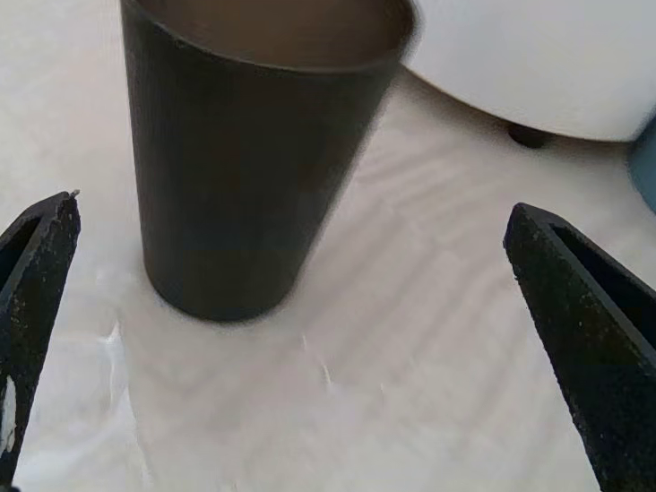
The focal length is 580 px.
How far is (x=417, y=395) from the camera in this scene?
213mm

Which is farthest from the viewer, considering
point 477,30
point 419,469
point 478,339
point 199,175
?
point 477,30

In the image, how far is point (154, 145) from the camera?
158 millimetres

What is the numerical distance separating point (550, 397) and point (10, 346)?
0.197 metres

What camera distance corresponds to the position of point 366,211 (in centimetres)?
27.4

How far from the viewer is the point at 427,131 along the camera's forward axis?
1.087 ft

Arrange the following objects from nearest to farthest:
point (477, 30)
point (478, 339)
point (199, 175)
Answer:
point (199, 175), point (478, 339), point (477, 30)

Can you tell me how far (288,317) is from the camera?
22.1 cm

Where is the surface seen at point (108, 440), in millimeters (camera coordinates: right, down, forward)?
(-66, 59, 171)

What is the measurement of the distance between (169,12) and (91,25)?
0.645 feet

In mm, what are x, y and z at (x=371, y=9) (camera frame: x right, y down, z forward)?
(12, -69, 173)

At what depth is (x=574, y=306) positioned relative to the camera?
4.12 inches

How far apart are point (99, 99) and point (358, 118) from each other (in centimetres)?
18.4

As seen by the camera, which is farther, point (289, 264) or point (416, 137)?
point (416, 137)

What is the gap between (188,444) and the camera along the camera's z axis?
0.581 ft

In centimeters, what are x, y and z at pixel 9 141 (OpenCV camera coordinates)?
(-14.4, -4.7, 24.5)

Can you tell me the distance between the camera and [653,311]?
0.100m

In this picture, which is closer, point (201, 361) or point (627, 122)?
point (201, 361)

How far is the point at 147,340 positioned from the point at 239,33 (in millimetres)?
108

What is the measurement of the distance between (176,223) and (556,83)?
21.9 cm

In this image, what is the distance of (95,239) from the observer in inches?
8.71

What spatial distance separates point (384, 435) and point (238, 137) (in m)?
0.113

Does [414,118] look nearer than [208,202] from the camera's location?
No
